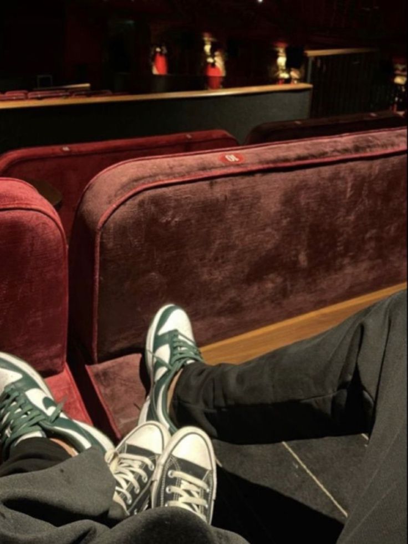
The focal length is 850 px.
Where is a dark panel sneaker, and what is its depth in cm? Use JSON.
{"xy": [166, 359], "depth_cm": 175.1}
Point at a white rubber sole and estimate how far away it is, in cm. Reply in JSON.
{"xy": [149, 359], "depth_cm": 177.5}
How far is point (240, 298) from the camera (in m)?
1.875
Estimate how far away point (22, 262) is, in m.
1.560
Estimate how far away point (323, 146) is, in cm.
184.8
